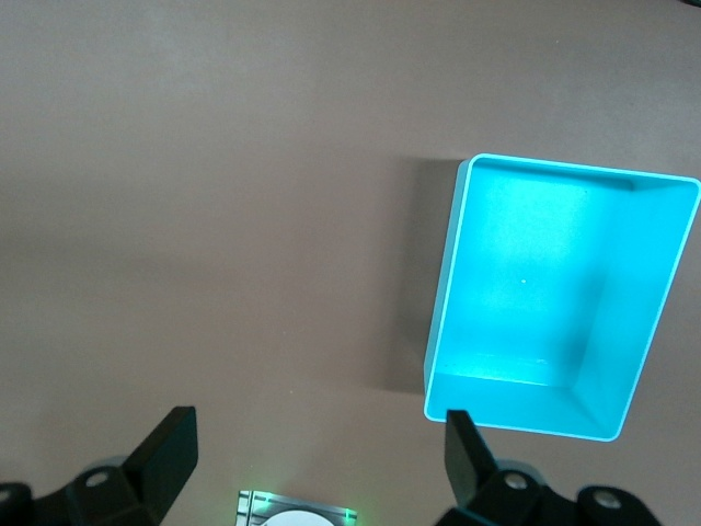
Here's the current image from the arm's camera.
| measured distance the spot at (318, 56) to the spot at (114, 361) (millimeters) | 521 |
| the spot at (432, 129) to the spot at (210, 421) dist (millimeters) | 533 |
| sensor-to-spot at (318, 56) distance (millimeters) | 504 |
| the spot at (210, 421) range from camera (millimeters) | 652 |
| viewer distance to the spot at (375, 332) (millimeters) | 598 |
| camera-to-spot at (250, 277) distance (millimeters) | 585 |
